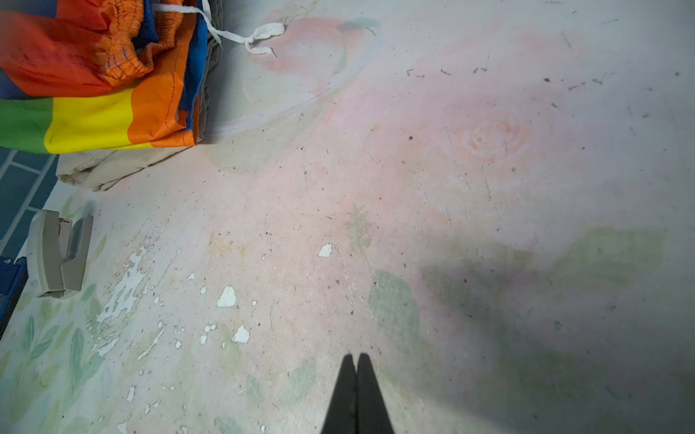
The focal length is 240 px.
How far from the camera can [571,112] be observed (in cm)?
15.6

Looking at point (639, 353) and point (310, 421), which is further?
point (310, 421)

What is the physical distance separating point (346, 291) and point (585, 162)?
0.166m

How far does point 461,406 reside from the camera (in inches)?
5.24

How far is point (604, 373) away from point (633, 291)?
1.61 inches

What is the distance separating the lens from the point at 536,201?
0.487 feet

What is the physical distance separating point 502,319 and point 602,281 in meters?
0.052

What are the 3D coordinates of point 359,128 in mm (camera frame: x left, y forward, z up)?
(-8, 215, 78)

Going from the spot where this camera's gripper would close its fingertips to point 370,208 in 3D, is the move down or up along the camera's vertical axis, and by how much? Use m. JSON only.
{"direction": "up", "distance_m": 0.061}

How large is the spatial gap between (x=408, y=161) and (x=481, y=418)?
6.10 inches

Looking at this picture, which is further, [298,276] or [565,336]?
[298,276]

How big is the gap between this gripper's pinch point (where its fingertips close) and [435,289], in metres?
0.082

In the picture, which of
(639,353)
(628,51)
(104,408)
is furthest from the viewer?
(104,408)

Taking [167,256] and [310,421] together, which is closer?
[310,421]

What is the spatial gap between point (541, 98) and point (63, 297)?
54.2cm

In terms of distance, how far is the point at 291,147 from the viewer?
0.239 meters

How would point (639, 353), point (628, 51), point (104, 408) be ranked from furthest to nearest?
point (104, 408), point (628, 51), point (639, 353)

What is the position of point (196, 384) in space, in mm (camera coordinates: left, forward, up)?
(128, 200, -124)

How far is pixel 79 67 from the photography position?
24.4 cm

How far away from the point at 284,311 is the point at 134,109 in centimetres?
26.0

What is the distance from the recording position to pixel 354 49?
0.247 metres

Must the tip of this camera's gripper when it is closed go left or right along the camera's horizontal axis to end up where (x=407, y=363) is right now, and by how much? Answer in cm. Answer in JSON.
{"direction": "right", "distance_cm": 3.5}

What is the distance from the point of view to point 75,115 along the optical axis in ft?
0.839

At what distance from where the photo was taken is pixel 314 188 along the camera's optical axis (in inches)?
8.41

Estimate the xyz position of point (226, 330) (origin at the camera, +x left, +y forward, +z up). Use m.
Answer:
(0.105, 0.205, -0.084)

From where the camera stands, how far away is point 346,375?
80 mm

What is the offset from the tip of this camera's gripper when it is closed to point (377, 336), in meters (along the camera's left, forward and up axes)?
(-0.018, 0.065, -0.019)
